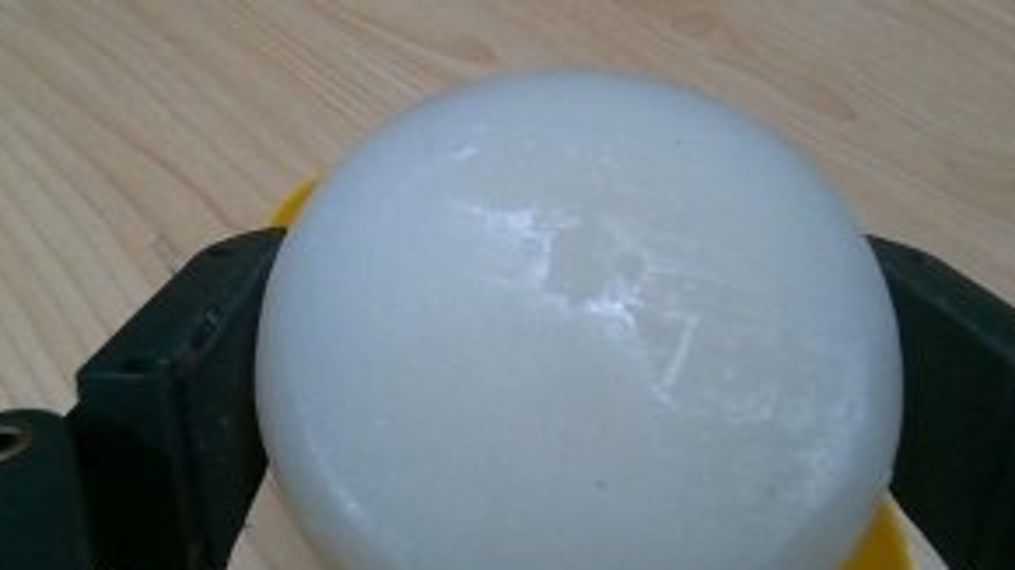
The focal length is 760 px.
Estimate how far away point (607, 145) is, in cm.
7.8
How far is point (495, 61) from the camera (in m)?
0.24
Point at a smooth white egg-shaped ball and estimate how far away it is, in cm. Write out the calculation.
Position in the image: (579, 351)
Endpoints: (260, 370), (897, 370)
Apparent size = 897 - 260 = 637 px
Real size ~ 6.2 cm
Depth = focal length * real size / apparent size = 760 * 6.2 / 637 = 7.4 cm
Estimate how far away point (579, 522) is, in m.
0.06
